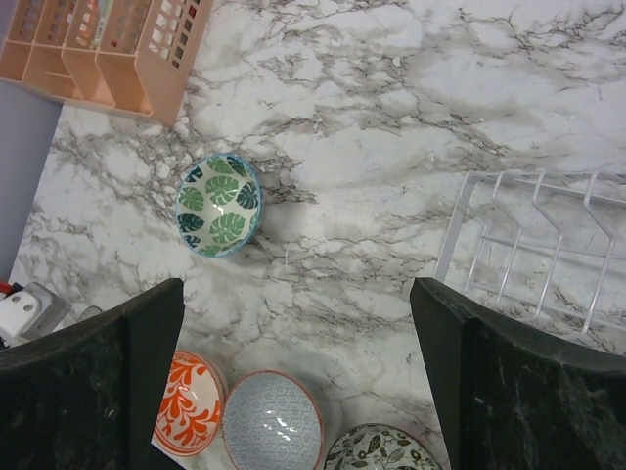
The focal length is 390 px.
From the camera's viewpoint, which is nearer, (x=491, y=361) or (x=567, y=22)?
(x=491, y=361)

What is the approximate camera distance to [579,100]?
360 millimetres

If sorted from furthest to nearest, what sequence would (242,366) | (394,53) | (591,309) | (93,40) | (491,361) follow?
(93,40) > (242,366) > (394,53) > (591,309) > (491,361)

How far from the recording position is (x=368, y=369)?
41.0 cm

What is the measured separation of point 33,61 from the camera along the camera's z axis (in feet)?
1.928

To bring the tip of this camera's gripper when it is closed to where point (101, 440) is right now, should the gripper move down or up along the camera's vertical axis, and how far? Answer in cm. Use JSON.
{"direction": "down", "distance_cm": 3.0}

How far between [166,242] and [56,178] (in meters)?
0.295

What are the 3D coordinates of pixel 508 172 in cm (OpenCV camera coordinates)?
(18.8, -6.2, 37.2)

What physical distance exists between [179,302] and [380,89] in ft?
1.241

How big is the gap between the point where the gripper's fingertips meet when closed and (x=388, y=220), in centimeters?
28.8

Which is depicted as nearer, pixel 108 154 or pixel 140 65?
pixel 140 65

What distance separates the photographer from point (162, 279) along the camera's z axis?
543 mm

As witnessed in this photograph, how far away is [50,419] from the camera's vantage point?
0.073 metres

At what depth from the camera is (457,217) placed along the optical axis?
0.392 m

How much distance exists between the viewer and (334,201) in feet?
1.478

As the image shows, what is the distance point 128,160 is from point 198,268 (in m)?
0.227

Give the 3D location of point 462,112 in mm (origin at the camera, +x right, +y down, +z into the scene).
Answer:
(155, -131, 403)

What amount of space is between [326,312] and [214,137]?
28.8 centimetres

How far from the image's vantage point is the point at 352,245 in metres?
0.434

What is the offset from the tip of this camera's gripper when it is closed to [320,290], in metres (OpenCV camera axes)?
(0.013, 0.043, 0.295)

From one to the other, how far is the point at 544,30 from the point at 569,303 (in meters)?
0.268

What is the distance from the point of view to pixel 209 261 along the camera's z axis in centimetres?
51.3

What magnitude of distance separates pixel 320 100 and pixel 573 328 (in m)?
0.362

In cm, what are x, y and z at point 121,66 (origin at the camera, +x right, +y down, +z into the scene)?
(-27.2, -24.0, 53.6)

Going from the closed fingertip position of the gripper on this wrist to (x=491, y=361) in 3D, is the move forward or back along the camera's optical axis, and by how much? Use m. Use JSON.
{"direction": "back", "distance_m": 0.064}

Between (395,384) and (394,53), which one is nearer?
(395,384)

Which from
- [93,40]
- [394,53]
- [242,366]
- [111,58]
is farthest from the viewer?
[93,40]
